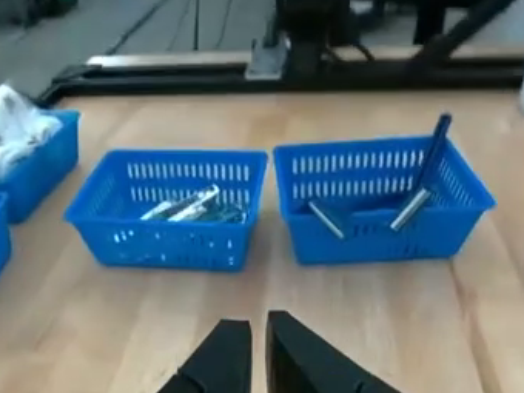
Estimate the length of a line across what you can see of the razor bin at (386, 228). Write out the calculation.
Actual size ≈ 16.1 cm
Opposite edges: (281, 205), (488, 194)
Apparent size = sqrt((488 - 281)^2 + (205 - 194)^2) = 207 px
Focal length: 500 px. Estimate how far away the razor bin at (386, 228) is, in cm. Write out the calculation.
Depth = focal length * actual size / apparent size = 500 * 16.1 / 207 = 38.9 cm
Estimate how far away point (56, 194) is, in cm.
52.9
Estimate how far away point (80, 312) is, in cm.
38.7
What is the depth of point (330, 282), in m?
0.384
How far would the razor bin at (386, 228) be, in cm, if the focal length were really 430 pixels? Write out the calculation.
Depth = focal length * actual size / apparent size = 430 * 16.1 / 207 = 33.4 cm
